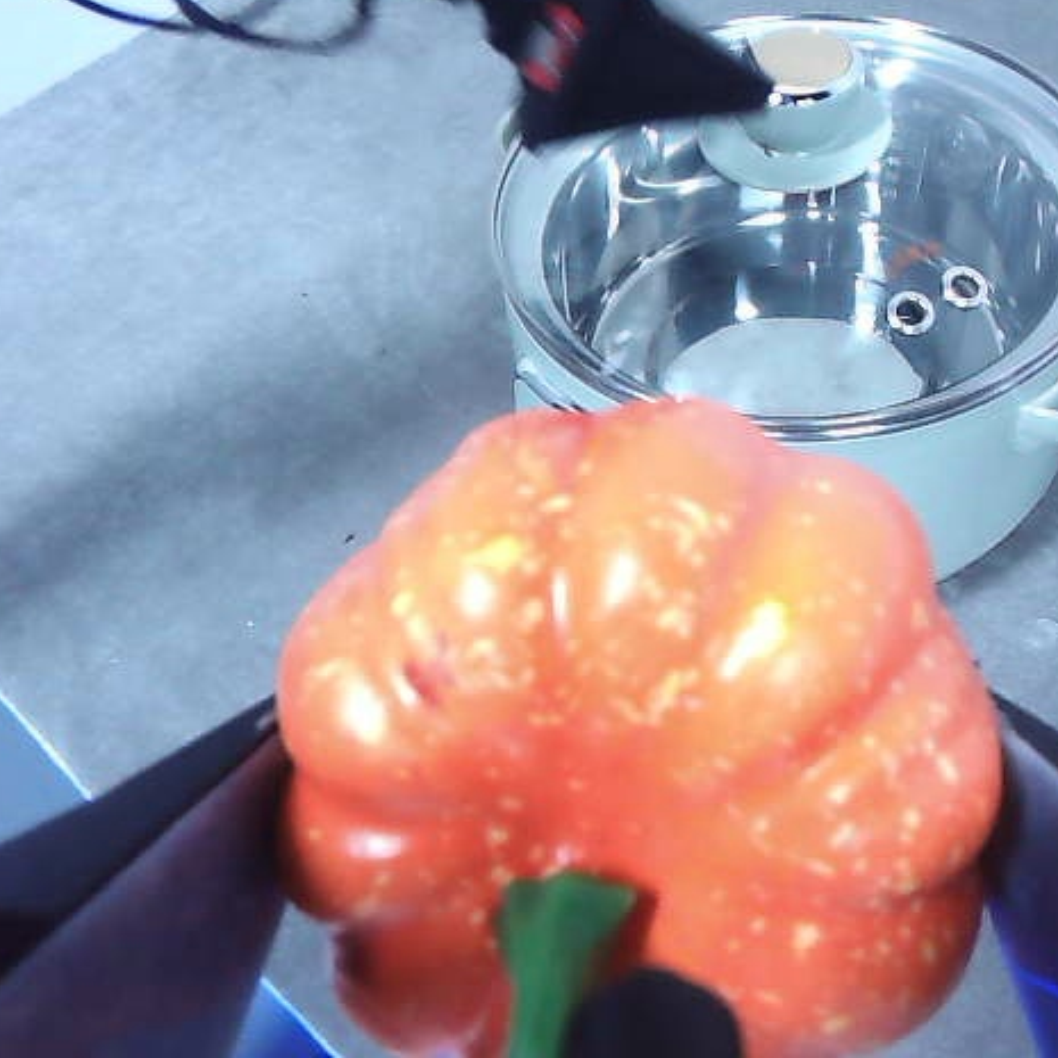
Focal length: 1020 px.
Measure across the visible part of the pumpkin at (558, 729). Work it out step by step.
Physical size: about 6.5 cm
Edge pixels: (283, 729), (997, 729)
Size in the image = 997 - 283 = 714 px
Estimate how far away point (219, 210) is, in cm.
65.2
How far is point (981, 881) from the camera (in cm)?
10.0
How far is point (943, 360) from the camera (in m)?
0.486
